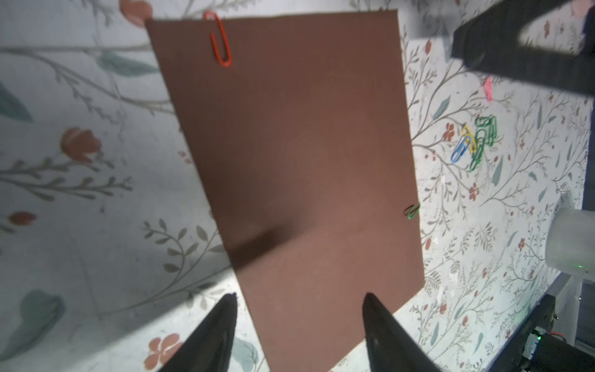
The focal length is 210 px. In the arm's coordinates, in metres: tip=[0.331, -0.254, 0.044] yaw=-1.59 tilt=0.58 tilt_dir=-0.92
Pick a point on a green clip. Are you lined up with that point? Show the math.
Green clip: at (411, 211)
Where the gripper would land: (273, 271)
Offset right in the picture ≈ 0.121 m
Offset up in the picture ≈ 0.020 m
Picture right, in the arm's axes = (cos(yaw), sin(yaw)) = (cos(-1.59), sin(-1.59)) = (-0.019, -1.000)
Picture up, in the arm's axes = (-sin(yaw), cos(yaw)) = (1.000, -0.019)
Move = offset right × picture right + offset up × picture up = 0.121 × (-0.019, -1.000) + 0.020 × (1.000, -0.019) = (0.018, -0.121) m
Goal = tip + move = (0.331, -0.254) + (0.018, -0.121) = (0.349, -0.375) m
Distance to move = √(0.018² + (-0.121)²) = 0.122 m
Lined up (within 0.02 m)? 0.122 ≥ 0.02, so no
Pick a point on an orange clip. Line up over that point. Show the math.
Orange clip: at (220, 43)
Where the gripper would land: (273, 271)
Offset right in the picture ≈ -0.025 m
Offset up in the picture ≈ 0.111 m
Picture right, in the arm's axes = (cos(yaw), sin(yaw)) = (cos(-1.59), sin(-1.59)) = (-0.019, -1.000)
Picture up, in the arm's axes = (-sin(yaw), cos(yaw)) = (1.000, -0.019)
Move = offset right × picture right + offset up × picture up = -0.025 × (-0.019, -1.000) + 0.111 × (1.000, -0.019) = (0.111, 0.023) m
Goal = tip + move = (0.331, -0.254) + (0.111, 0.023) = (0.442, -0.231) m
Distance to move = √(0.111² + 0.023²) = 0.113 m
Lined up before the move (within 0.02 m)? 0.113 ≥ 0.02, so no
